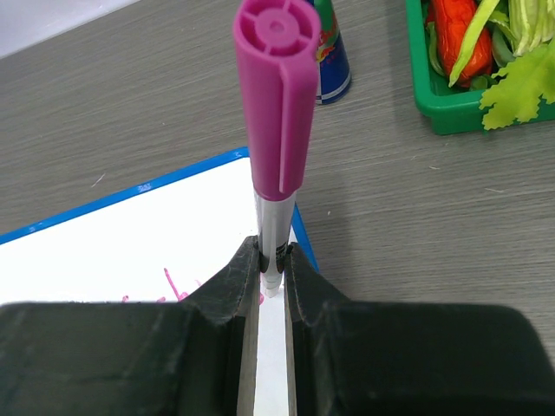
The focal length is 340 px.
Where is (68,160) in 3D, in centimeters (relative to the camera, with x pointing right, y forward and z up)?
(-29.5, 47.2, 6.6)

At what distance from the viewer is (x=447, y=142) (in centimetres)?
28.5

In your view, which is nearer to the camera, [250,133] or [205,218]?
[250,133]

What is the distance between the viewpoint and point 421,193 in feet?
0.912

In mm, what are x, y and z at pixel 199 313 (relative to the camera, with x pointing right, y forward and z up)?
(-9, 40, -13)

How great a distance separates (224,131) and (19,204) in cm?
33.3

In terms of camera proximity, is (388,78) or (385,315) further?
(388,78)

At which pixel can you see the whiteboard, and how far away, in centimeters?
[130,251], 20.9 centimeters

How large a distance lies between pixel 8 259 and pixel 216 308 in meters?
0.224

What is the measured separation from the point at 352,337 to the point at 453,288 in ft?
0.819

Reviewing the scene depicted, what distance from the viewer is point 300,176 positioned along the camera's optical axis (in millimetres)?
72

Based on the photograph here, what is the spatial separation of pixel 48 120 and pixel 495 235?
61.1 centimetres

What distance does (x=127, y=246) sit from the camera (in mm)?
209

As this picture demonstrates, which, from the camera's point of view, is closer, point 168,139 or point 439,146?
point 439,146

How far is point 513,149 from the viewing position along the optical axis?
263 mm

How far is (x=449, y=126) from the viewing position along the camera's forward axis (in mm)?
269

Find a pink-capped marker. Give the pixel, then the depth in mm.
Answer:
(276, 95), 50 mm

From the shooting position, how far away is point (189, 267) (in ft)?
0.669

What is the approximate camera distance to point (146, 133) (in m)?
0.430
